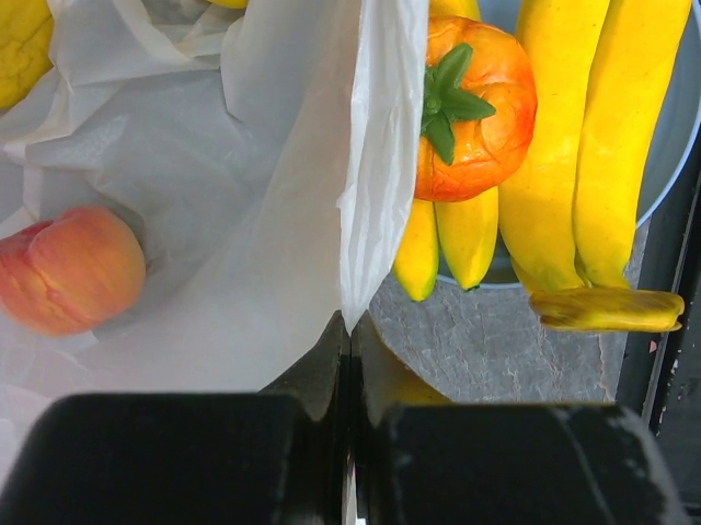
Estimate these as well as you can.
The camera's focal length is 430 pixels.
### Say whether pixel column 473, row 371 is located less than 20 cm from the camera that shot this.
No.

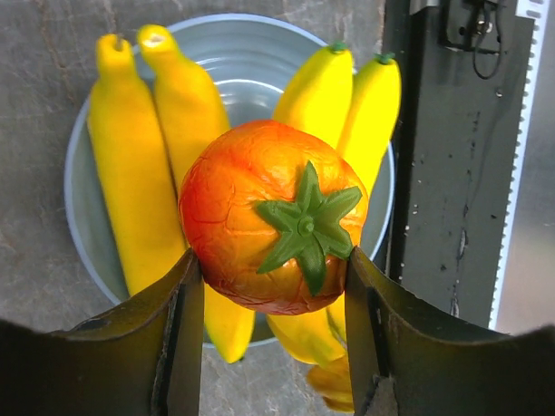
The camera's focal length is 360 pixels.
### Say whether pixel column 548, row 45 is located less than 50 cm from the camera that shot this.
Yes.

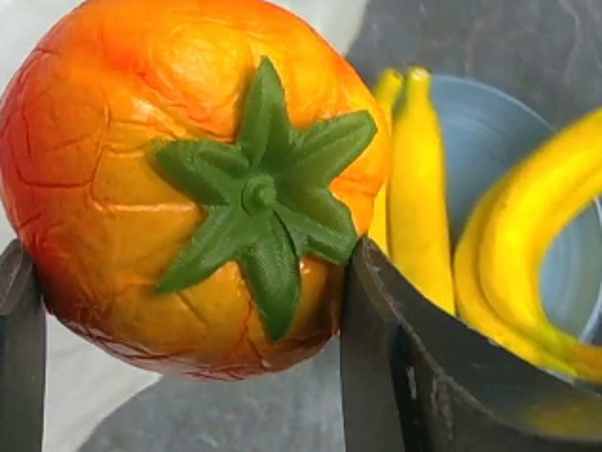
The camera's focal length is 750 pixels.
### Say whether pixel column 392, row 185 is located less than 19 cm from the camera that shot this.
No.

